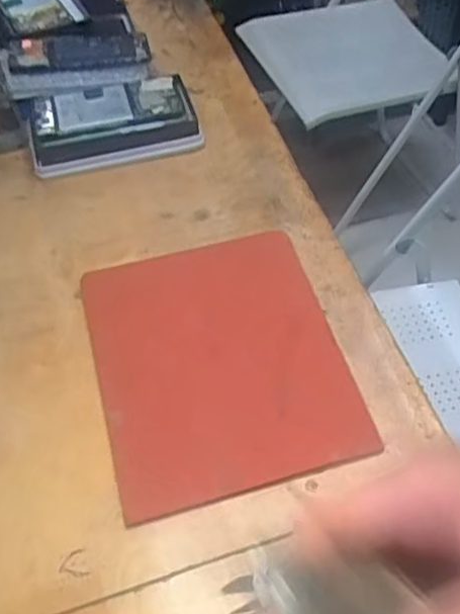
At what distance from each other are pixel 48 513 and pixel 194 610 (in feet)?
0.423

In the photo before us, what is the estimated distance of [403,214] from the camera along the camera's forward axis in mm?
1655

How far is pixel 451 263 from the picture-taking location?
148.3 cm

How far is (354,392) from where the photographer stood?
516 millimetres

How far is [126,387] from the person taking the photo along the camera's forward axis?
1.705 ft

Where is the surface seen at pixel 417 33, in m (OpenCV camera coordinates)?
(0.383, -0.555, 1.302)

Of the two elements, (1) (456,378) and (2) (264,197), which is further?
(1) (456,378)

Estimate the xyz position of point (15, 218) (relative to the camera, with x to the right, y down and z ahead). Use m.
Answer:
(-0.209, -0.085, 0.660)

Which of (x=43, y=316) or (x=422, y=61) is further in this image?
(x=422, y=61)

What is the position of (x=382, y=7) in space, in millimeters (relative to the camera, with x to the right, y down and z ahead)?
(301, -583, 1258)

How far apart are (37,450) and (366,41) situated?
1022mm

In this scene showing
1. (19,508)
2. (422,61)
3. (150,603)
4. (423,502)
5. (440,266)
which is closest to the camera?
(423,502)

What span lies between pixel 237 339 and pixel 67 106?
33.8cm

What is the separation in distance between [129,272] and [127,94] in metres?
0.239

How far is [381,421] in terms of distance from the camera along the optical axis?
0.497m

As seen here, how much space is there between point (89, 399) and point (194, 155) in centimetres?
30.3

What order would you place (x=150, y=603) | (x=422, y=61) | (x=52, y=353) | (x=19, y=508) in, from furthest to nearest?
(x=422, y=61)
(x=52, y=353)
(x=19, y=508)
(x=150, y=603)

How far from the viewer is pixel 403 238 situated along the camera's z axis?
891 mm

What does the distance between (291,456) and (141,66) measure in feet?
1.651

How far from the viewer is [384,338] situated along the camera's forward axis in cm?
54.9

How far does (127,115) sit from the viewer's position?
69.6 centimetres

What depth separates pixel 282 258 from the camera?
605 millimetres

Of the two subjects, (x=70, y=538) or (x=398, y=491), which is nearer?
(x=398, y=491)
